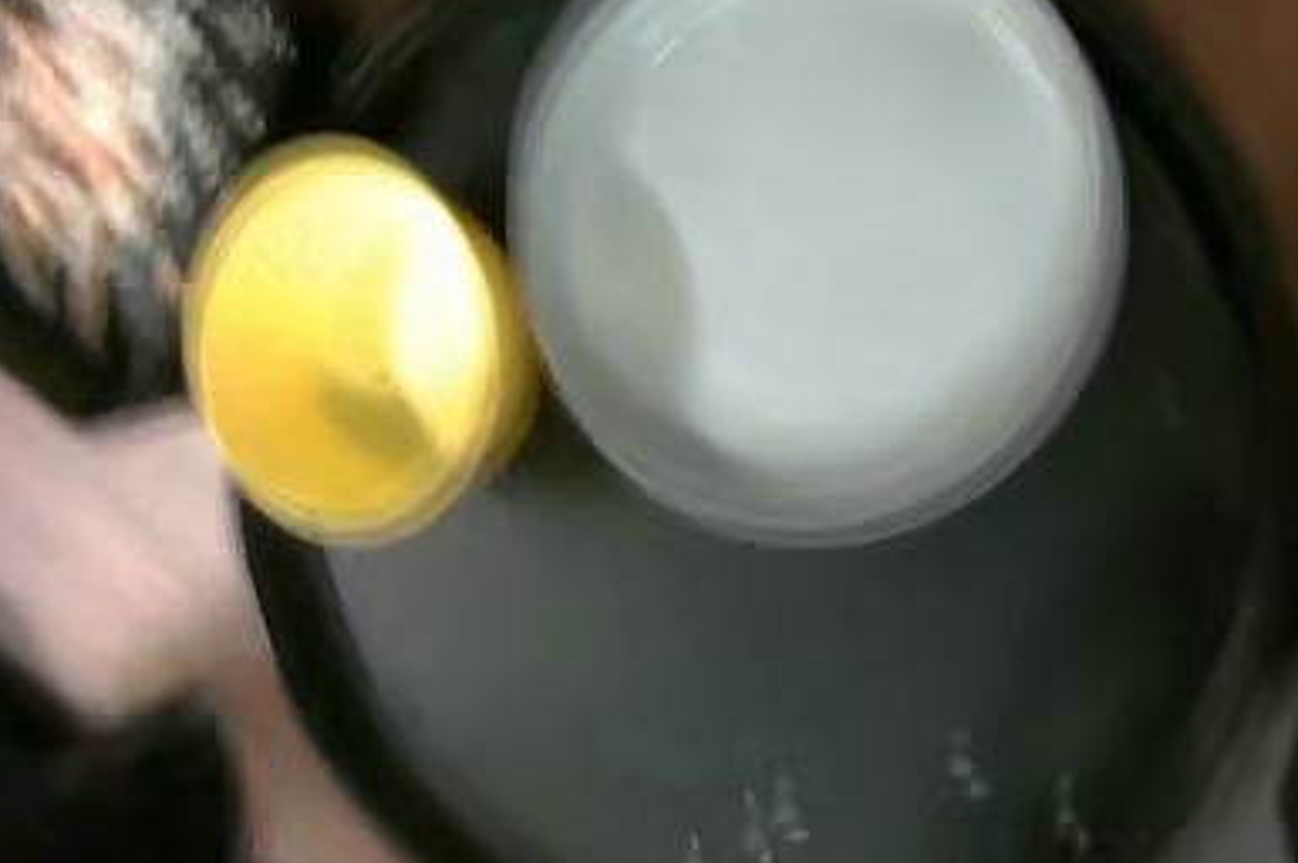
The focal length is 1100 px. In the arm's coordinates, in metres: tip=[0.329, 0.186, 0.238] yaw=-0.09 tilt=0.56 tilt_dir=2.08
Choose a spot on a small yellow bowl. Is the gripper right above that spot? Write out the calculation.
Small yellow bowl: at (362, 362)
Spot straight below the gripper: (1023, 483)
Error right in the image ≈ -0.235 m
Error up in the image ≈ 0.036 m
Image right, in the arm's axes = (cos(yaw), sin(yaw)) = (cos(-0.09), sin(-0.09)) = (0.996, -0.090)
Image up, in the arm's axes = (-sin(yaw), cos(yaw)) = (0.090, 0.996)
Move = error right · image right + error up · image up = -0.235 · (0.996, -0.090) + 0.036 · (0.090, 0.996) = (-0.231, 0.057) m
New position = tip + move = (0.329, 0.186) + (-0.231, 0.057) = (0.098, 0.243) m
Distance to move = √((-0.231)² + 0.057²) = 0.238 m
Lined up (within 0.02 m)? 0.238 ≥ 0.02, so no
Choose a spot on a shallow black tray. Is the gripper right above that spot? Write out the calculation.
Shallow black tray: at (578, 672)
Spot straight below the gripper: (1023, 483)
Error right in the image ≈ -0.150 m
Error up in the image ≈ -0.071 m
Image right, in the arm's axes = (cos(yaw), sin(yaw)) = (cos(-0.09), sin(-0.09)) = (0.996, -0.090)
Image up, in the arm's axes = (-sin(yaw), cos(yaw)) = (0.090, 0.996)
Move = error right · image right + error up · image up = -0.150 · (0.996, -0.090) + (-0.071) · (0.090, 0.996) = (-0.156, -0.057) m
New position = tip + move = (0.329, 0.186) + (-0.156, -0.057) = (0.173, 0.129) m
Distance to move = √((-0.156)² + (-0.057)²) = 0.166 m
Lined up (within 0.02 m)? 0.166 ≥ 0.02, so no
